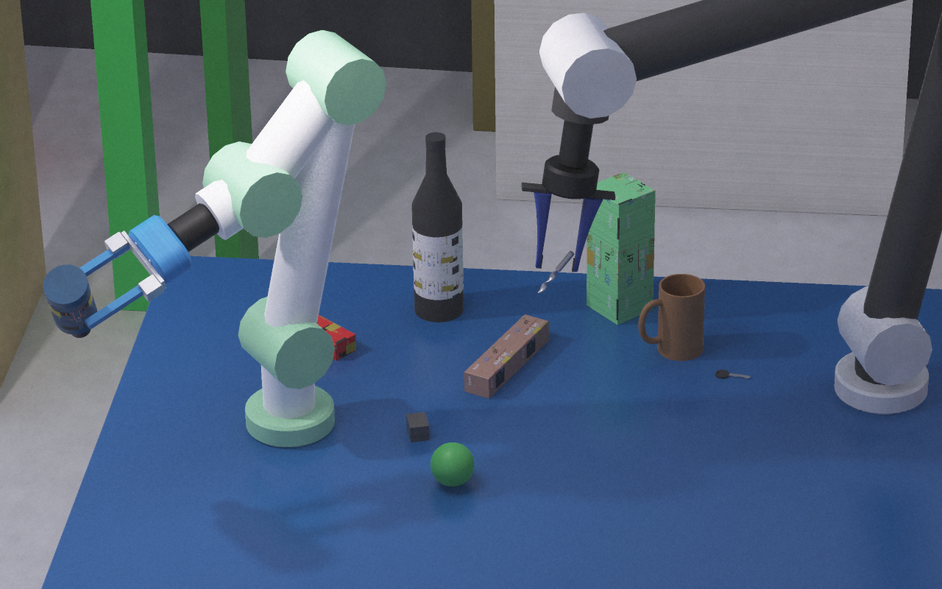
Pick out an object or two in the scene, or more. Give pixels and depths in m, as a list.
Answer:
- key (726, 375): 4.670 m
- bottle (69, 299): 4.202 m

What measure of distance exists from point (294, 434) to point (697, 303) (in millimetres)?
638

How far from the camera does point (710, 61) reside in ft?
21.474

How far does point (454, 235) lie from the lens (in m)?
4.748

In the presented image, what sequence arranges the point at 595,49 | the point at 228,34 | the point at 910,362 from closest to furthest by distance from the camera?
the point at 595,49, the point at 910,362, the point at 228,34

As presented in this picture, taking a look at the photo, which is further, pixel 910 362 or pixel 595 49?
pixel 910 362

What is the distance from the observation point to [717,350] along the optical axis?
4.737 m

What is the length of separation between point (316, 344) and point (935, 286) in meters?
2.295

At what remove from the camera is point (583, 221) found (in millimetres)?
4345

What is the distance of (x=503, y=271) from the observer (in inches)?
194.66

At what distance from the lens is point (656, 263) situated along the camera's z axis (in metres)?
6.534

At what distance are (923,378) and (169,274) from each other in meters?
1.128

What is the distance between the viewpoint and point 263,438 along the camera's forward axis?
4526 mm

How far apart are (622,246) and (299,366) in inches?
22.42

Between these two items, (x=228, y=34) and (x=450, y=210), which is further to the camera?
(x=228, y=34)

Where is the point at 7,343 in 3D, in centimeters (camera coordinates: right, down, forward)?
(-91.1, 9.6, 618.9)

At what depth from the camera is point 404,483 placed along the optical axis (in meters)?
4.444

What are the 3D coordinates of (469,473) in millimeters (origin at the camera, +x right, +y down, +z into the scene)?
(-3, 250, 4411)
